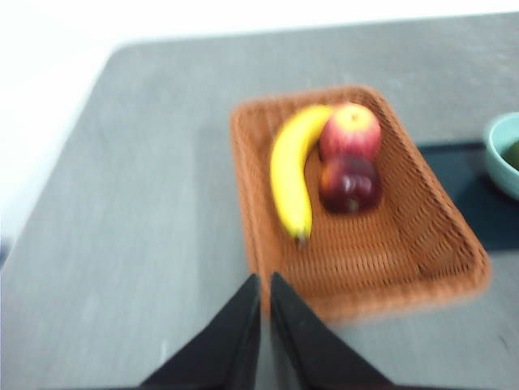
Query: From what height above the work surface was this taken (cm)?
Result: 33.1 centimeters
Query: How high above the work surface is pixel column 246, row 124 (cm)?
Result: 5.0 centimeters
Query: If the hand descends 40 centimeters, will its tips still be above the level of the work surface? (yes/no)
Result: no
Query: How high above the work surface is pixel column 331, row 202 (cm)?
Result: 3.9 centimeters
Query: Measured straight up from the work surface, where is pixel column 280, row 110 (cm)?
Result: 5.1 centimeters
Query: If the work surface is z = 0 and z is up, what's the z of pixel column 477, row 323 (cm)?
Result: 0.0 centimeters
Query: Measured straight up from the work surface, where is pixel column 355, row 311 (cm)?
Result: 5.7 centimeters
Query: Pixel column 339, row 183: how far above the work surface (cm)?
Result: 5.9 centimeters
